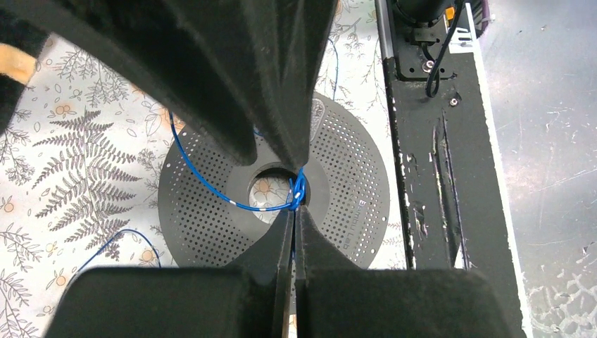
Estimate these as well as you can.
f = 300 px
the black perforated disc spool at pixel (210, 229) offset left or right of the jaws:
left by 7.2 centimeters
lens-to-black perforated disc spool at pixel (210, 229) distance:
25.0 centimeters
